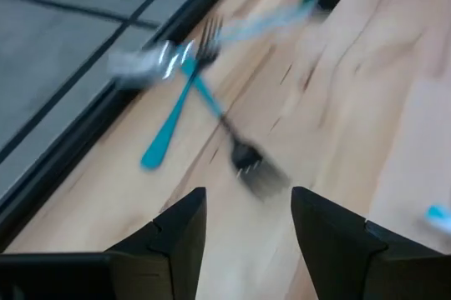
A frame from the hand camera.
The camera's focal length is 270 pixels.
The three-part move needed to put the fingertips on the fork @ (208,46) is 29 mm to the left, 64 mm up and 215 mm forward.
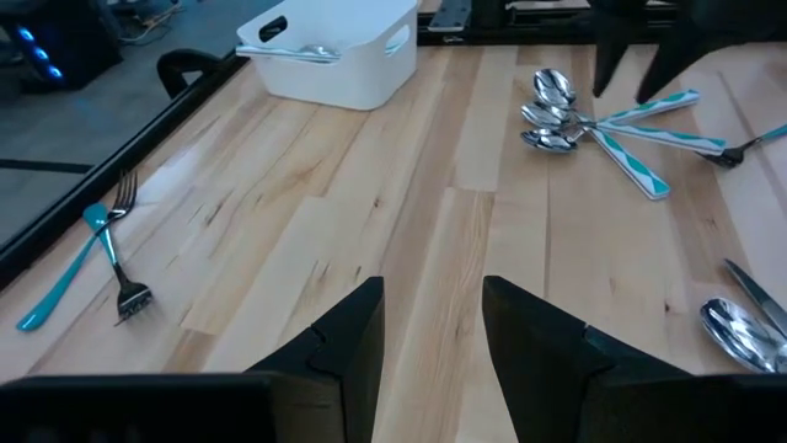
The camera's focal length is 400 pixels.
The three-part move needed to put the fingertips on the fork @ (31,321) is 305 mm to the left, 125 mm down and 174 mm forward.
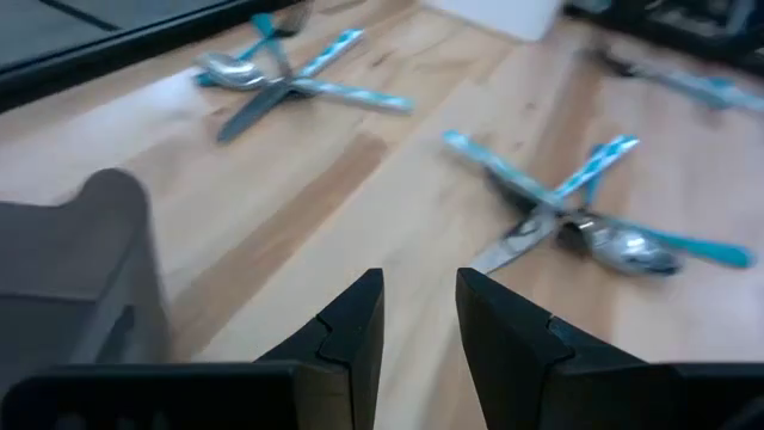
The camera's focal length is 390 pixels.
The three-part move needed to put the fingertips on the teal-and-white handle @ (353,94) is 38 mm to the left, 42 mm up and 251 mm forward.
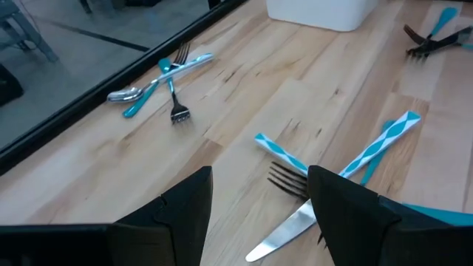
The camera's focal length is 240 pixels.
The three-part move needed to put the fingertips on the white bin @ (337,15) is 153 mm to the right, 109 mm up and 344 mm forward.
